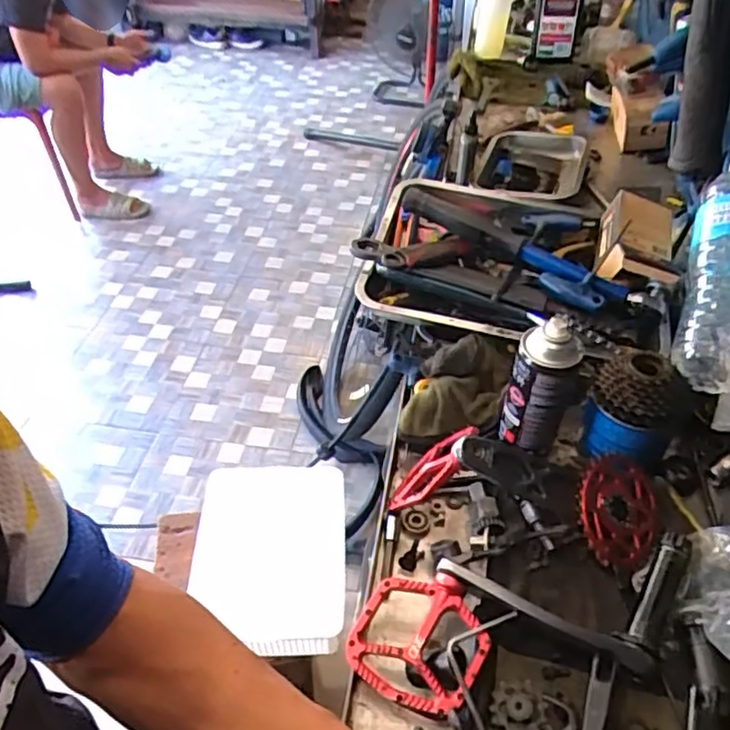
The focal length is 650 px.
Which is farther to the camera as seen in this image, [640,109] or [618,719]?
[640,109]

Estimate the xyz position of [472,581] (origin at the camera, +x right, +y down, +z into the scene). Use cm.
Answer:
(9.7, 19.6, 57.0)

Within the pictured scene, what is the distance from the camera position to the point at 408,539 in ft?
2.236

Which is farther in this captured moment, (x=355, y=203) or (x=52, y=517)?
(x=355, y=203)

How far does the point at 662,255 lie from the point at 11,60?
234.3 cm

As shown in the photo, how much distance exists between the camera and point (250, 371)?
7.065 feet

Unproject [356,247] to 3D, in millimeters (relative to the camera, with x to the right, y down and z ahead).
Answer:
(-11, -153, 854)

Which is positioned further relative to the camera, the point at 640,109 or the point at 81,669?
the point at 640,109

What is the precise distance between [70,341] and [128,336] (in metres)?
0.201

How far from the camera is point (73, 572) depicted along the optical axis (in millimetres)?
358

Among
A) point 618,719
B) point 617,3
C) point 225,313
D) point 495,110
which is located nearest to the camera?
point 618,719

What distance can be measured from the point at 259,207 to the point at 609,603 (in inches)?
96.39

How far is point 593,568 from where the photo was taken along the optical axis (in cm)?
63.2

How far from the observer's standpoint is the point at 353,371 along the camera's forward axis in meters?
2.124

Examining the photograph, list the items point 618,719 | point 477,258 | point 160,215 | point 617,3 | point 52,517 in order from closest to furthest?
1. point 52,517
2. point 618,719
3. point 477,258
4. point 617,3
5. point 160,215

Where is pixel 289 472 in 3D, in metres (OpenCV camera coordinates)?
(-0.141, 0.202, 1.209)

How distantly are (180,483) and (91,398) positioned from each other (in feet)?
1.599

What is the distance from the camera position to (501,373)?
0.785 meters

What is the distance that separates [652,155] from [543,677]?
1111mm

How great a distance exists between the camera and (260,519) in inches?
47.62

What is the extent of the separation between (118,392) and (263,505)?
3.482 feet

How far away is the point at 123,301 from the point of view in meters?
2.416

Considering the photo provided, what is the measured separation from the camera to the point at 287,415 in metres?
1.995
